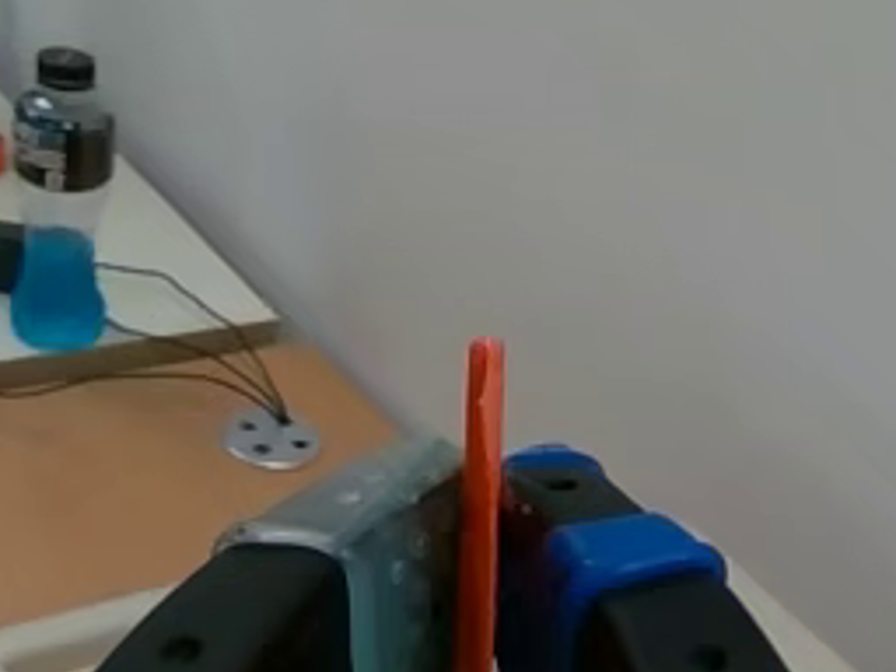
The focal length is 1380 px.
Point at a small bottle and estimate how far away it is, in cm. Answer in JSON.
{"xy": [64, 127], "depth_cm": 94.1}
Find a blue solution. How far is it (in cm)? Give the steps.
Position in the image: (57, 309)
Opposite edges: (57, 229), (57, 348)
Size in the image = 348 − 229 = 119 px
True size ≈ 9.0 cm
Distance = focal length × true size / size in the image = 1380 × 9.0 / 119 = 104.4 cm
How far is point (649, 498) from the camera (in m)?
0.887
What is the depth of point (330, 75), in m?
1.047
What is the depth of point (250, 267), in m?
1.207
